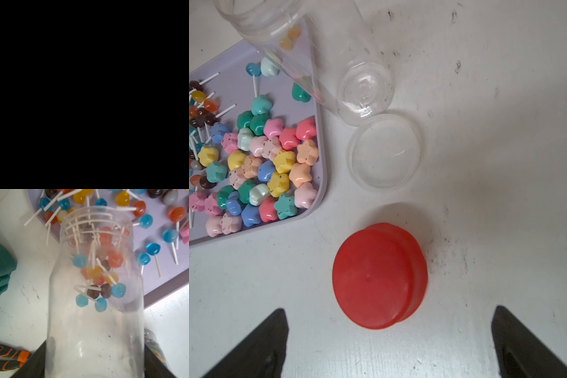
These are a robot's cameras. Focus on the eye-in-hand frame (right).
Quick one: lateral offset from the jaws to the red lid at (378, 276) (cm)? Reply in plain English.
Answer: The side-to-side move that centers the gripper on the red lid at (378, 276) is 0.5 centimetres left.
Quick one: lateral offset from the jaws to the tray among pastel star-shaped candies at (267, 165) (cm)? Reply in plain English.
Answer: The side-to-side move that centers the gripper on the tray among pastel star-shaped candies at (267, 165) is 12.4 centimetres left.
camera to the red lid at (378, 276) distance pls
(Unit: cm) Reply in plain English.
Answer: From the lens, the red lid at (378, 276) is about 15.7 centimetres away.
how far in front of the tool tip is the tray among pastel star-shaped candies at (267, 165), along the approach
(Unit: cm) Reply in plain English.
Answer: Depth-wise, along the approach, the tray among pastel star-shaped candies at (267, 165) lies in front of the fingers by 15.7 centimetres.
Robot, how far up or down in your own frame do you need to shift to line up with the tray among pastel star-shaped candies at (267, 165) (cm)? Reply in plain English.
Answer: The vertical component of the tray among pastel star-shaped candies at (267, 165)'s offset from the gripper axis, in the wrist image, is 1.0 centimetres up.
